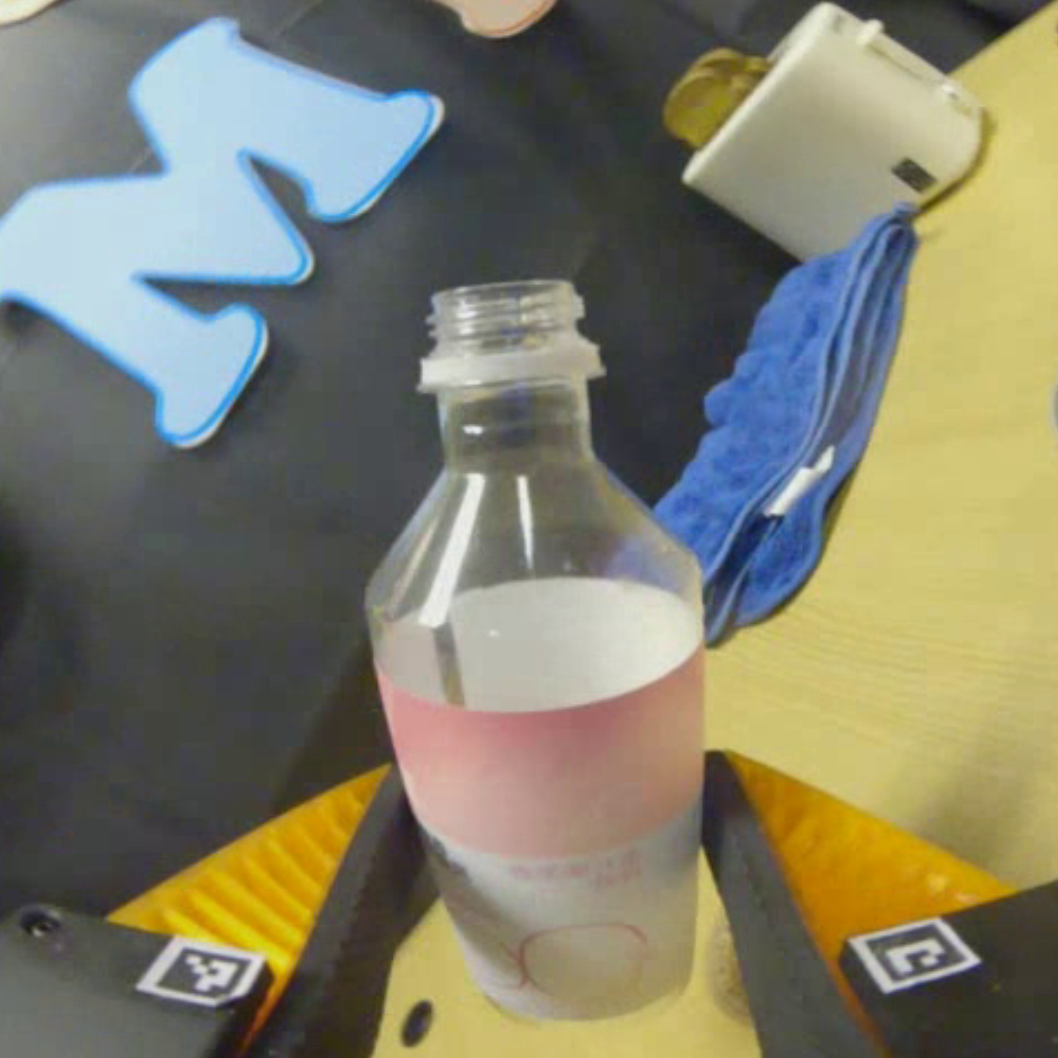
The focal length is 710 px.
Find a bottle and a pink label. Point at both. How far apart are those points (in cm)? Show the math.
Bottle: pixel (541, 585), depth ≈ 10.1 cm
Pink label: pixel (530, 781), depth ≈ 9.9 cm
Offset in the image plane ≈ 3.6 cm
Depth offset = 10.1 - 9.9 = 0.2 cm
Total distance = √(offset in the image plane² + depth offset²) = √(3.6² + 0.2²) = 3.6 cm
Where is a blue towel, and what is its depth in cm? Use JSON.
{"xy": [796, 403], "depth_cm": 44.2}
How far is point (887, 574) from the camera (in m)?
0.307
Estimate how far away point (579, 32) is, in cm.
59.1
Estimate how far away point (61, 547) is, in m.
0.458
